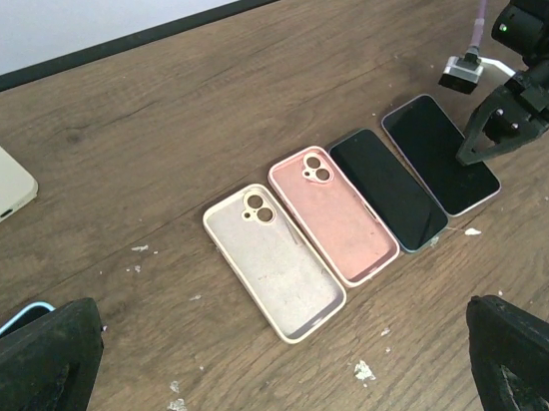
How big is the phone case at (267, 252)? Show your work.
Real size ≈ 15.3 cm
Edges: (228, 198), (321, 325)
Apparent size = √((321 - 228)² + (325 - 198)²) = 157 px
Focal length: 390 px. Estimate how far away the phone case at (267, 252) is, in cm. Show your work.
Distance from the camera = focal length × real size / apparent size = 390 × 15.3 / 157 = 38.0 cm
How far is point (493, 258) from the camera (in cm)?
43.0
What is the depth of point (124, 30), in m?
0.50
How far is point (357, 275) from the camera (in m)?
0.39
